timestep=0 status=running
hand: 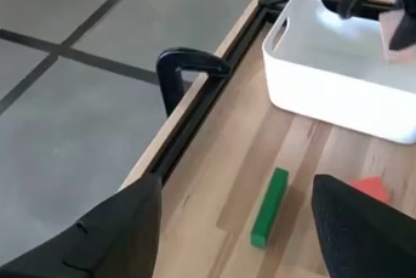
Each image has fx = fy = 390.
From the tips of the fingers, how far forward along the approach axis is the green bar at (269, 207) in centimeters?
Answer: 22.7
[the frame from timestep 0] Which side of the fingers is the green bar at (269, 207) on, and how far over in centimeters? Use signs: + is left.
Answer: -4.8
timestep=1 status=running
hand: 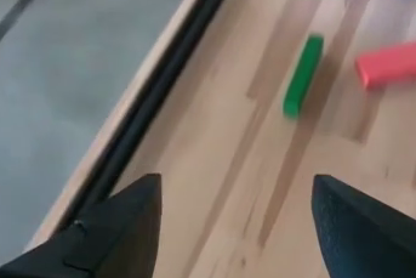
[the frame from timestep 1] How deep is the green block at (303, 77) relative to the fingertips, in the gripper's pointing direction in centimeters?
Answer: 24.2
